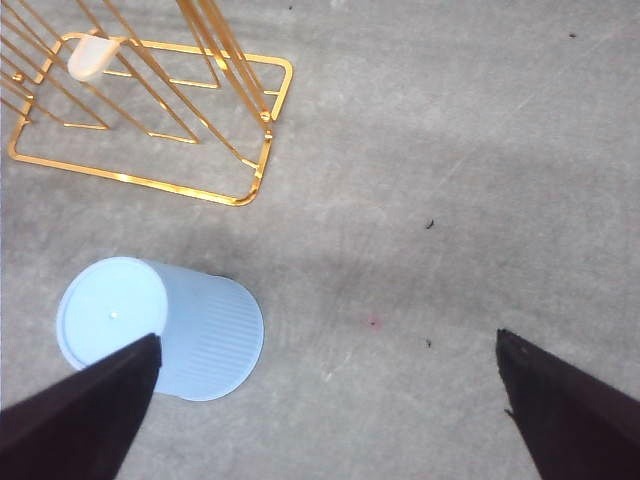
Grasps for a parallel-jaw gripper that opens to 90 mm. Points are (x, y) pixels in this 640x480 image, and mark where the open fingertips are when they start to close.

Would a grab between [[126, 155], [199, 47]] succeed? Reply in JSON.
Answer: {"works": false, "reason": "slips"}

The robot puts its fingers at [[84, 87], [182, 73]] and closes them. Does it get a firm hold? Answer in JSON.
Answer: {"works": true}

